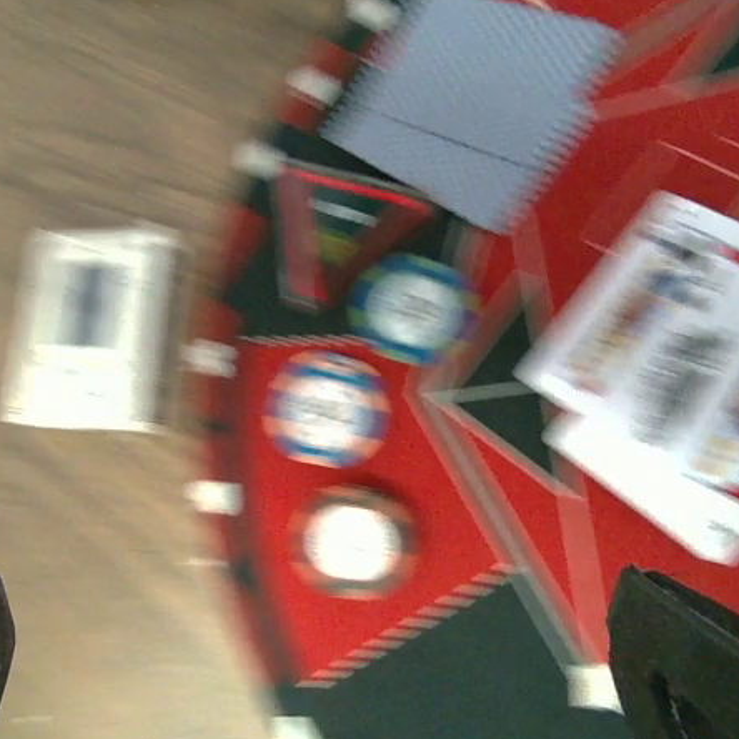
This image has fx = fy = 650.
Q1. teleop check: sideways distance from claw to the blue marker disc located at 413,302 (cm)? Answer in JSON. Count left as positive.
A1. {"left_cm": -3.9}

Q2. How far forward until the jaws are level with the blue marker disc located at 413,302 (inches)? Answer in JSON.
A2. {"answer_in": 6.2}

